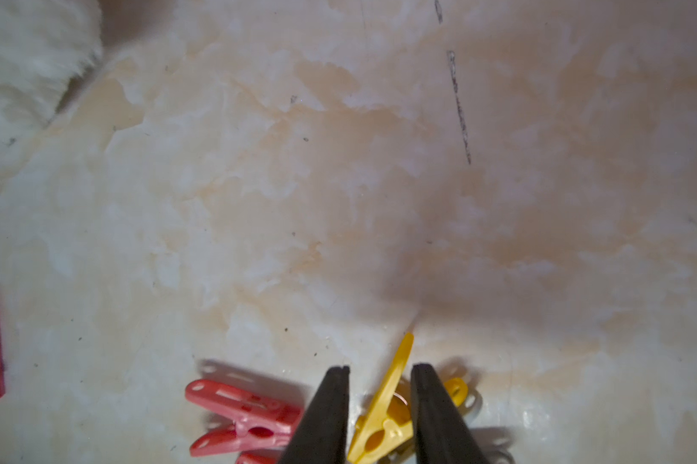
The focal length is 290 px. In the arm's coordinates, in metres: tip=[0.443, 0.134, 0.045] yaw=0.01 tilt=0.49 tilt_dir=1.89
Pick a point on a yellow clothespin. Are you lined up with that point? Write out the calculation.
Yellow clothespin: at (386, 416)
Spot straight below the gripper: (397, 358)
Gap right in the picture ~ -0.005 m
Gap up in the picture ~ -0.021 m
Picture right, in the arm's axes = (cos(yaw), sin(yaw)) = (cos(0.01), sin(0.01)) = (1.000, 0.010)
Picture up, in the arm's axes = (-sin(yaw), cos(yaw)) = (-0.010, 1.000)
Move = gap right * picture right + gap up * picture up = -0.005 * (1.000, 0.010) + (-0.021) * (-0.010, 1.000) = (-0.005, -0.021) m
Target = tip + move = (0.443, 0.134) + (-0.005, -0.021) = (0.438, 0.113) m
Length of the move = sqrt((-0.005)**2 + (-0.021)**2) = 0.022 m
Lined up (within 0.02 m)? 0.022 >= 0.02, so no
